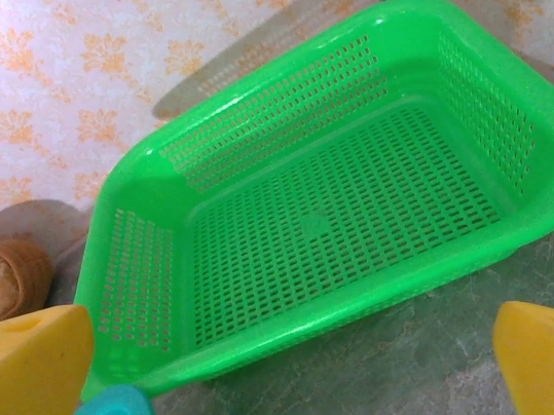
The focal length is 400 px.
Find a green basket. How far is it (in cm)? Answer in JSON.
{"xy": [391, 158], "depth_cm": 37.7}
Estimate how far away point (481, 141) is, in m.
0.321
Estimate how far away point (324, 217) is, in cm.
37.3
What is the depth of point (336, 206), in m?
0.374
